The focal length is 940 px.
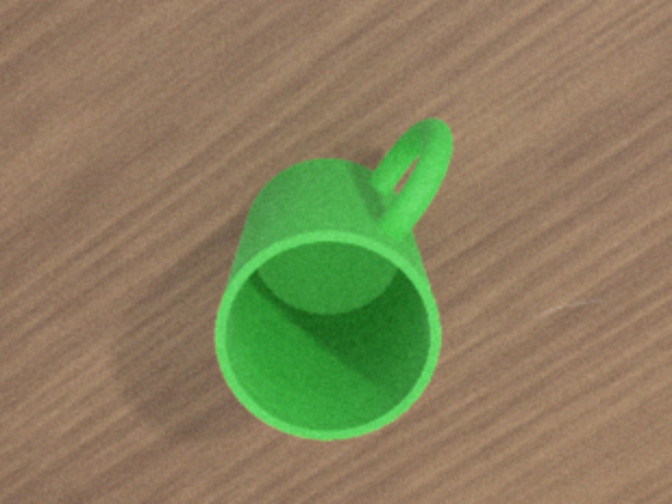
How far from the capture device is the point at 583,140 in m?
0.386

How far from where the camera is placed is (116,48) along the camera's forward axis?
374 millimetres

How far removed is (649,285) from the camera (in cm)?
40.5

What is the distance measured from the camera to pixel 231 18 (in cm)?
37.1

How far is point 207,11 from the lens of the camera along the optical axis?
370mm

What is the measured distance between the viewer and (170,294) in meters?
0.404

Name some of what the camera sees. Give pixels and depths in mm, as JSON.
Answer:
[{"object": "mug", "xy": [336, 303], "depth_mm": 402}]
